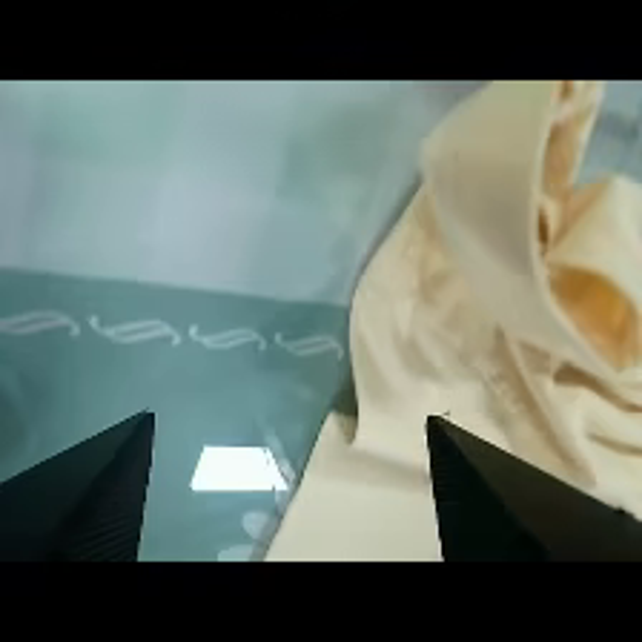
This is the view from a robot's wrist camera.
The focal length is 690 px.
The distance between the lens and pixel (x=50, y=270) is 23 cm.
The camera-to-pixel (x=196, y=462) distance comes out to 29 cm.
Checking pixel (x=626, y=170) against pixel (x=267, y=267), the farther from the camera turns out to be pixel (x=626, y=170).
